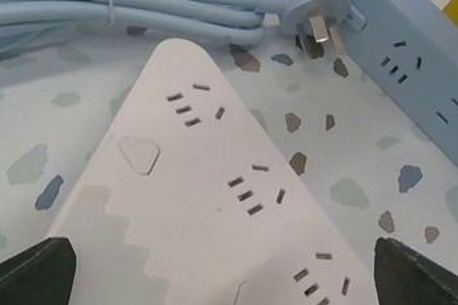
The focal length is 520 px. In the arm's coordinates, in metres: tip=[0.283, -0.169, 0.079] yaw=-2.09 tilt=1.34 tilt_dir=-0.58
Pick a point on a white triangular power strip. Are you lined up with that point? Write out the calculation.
White triangular power strip: at (213, 265)
Going straight down, the gripper lands at: (205, 273)
Gap right in the image ≈ 0.003 m
Gap up in the image ≈ 0.004 m
Image right, in the arm's axes = (cos(yaw), sin(yaw)) = (cos(-2.09), sin(-2.09)) = (-0.496, -0.868)
Image up, in the arm's axes = (-sin(yaw), cos(yaw)) = (0.868, -0.496)
Move = gap right × image right + gap up × image up = 0.003 × (-0.496, -0.868) + 0.004 × (0.868, -0.496) = (0.002, -0.005) m
New position = tip + move = (0.283, -0.169) + (0.002, -0.005) = (0.285, -0.174) m
Distance to move = √(0.002² + (-0.005)²) = 0.005 m
Lined up (within 0.02 m)? 0.005 < 0.02, so yes
